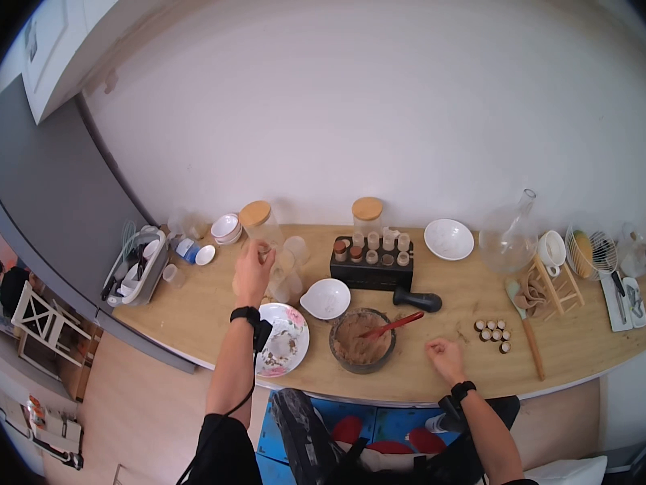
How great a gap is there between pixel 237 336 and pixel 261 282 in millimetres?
124

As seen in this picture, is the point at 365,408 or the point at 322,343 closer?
the point at 322,343

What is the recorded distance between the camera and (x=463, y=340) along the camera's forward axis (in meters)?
0.502

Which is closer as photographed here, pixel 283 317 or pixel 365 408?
pixel 283 317

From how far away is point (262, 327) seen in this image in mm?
459

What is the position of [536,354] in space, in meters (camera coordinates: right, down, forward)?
(0.527, 0.281, 0.398)

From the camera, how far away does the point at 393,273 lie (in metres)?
0.593

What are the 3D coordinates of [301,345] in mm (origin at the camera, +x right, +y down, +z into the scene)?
(-53, 246, 562)

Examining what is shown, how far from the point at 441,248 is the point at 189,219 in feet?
3.029

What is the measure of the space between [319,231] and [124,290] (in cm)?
75.1

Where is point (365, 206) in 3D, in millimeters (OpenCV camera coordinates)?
(115, -100, 670)

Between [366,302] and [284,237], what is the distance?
1.090ft

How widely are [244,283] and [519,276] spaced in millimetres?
707

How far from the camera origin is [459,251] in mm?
643

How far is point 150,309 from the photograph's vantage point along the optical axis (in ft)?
2.391

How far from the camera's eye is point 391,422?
0.833 meters

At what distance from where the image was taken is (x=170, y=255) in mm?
884

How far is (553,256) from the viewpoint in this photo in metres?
0.485

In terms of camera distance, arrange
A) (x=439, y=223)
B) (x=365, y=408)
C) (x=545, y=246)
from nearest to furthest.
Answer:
1. (x=545, y=246)
2. (x=439, y=223)
3. (x=365, y=408)

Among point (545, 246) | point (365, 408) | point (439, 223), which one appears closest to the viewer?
point (545, 246)

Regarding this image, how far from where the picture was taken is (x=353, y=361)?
1.492 ft

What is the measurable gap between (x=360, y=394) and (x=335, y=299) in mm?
247
